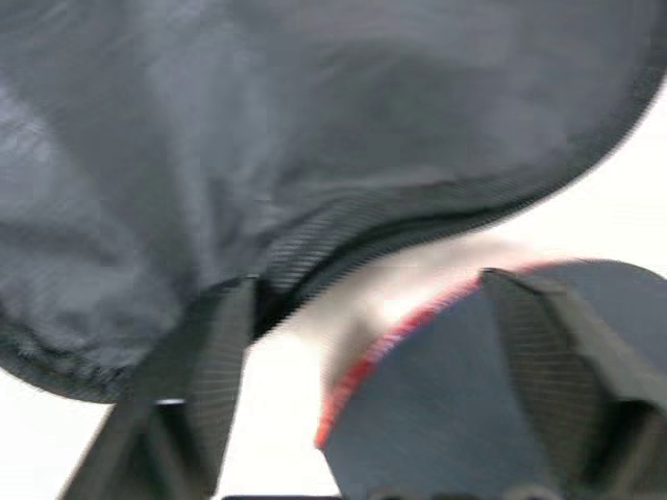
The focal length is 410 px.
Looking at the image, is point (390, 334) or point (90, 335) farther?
point (390, 334)

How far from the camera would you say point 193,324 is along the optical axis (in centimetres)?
7.5

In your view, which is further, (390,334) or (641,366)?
(390,334)

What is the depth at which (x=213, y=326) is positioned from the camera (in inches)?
2.91

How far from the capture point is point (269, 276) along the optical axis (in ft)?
0.369

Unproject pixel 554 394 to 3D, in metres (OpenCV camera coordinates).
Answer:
(0.041, 0.026, 0.074)

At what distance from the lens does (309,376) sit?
0.152 m

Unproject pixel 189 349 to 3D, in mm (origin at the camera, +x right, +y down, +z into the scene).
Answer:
(-23, 17, 69)

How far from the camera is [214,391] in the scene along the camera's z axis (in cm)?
7.1

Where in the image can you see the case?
[262, 136]

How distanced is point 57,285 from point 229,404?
0.061m

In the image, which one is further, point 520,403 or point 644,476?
point 520,403

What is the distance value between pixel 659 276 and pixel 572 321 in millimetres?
151

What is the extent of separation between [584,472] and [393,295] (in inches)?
3.76

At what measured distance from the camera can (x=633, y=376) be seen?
62 millimetres

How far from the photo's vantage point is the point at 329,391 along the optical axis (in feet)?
0.503

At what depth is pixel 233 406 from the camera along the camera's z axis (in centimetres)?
8.1
